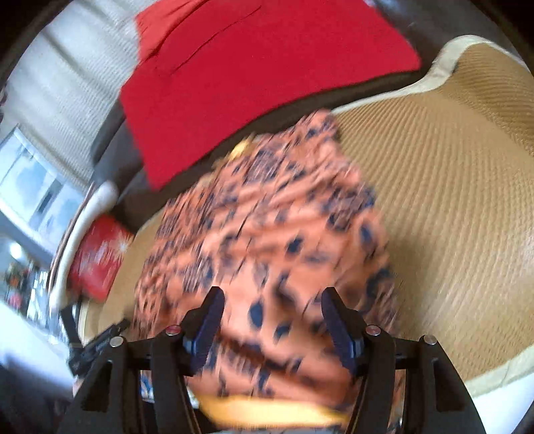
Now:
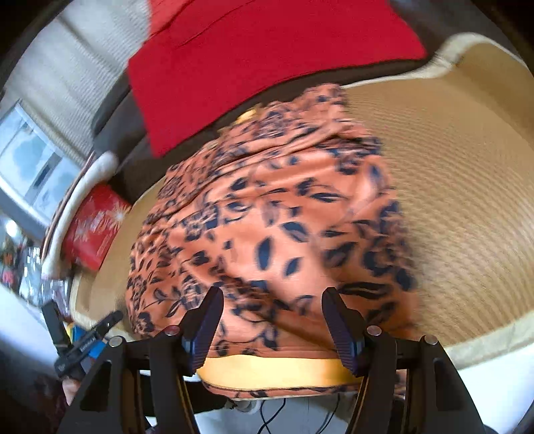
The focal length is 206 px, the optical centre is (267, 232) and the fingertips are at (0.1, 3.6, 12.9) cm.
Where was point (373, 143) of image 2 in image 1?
[365, 191]
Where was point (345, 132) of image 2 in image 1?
[335, 179]
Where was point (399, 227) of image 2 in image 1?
[389, 291]
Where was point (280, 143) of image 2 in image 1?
[270, 191]
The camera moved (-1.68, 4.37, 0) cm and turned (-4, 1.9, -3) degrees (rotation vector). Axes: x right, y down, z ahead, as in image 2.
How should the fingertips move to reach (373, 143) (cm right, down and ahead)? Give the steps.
In image 1: (365, 191)
Lens distortion: too large to triangulate
Estimated depth ≈ 17.9 cm
Right of the camera ≈ 11.1 cm
Down from the camera ≈ -9.3 cm
From the fingertips = (right, down, depth) − fingertips = (11.1, -9.3, 17.9) − (0.1, 3.6, 12.9) = (11.0, -12.9, 5.0) cm
Between the fingers? no
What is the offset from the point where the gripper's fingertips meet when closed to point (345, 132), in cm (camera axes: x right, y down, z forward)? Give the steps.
In image 1: (335, 179)
Lens distortion: too large to triangulate
Estimated depth ≈ 19.1 cm
Right of the camera ≈ 8.4 cm
Down from the camera ≈ -10.8 cm
From the fingertips = (right, down, depth) − fingertips = (8.4, -10.8, 19.1) − (0.1, 3.6, 12.9) = (8.3, -14.4, 6.2) cm
Between the fingers? no
